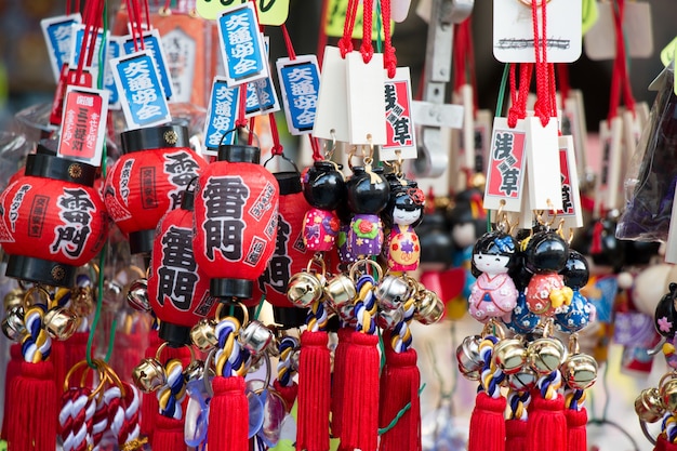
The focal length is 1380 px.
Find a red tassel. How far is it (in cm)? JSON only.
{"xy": [340, 380], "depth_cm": 40.7}
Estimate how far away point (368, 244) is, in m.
0.398
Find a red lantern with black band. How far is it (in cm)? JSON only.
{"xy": [235, 221], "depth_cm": 39.0}
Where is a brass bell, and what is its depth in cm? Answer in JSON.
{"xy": [469, 357], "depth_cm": 40.7}
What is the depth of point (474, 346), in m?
0.408
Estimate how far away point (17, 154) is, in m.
0.534
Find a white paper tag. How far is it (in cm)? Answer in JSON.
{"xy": [332, 98], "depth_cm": 41.6}
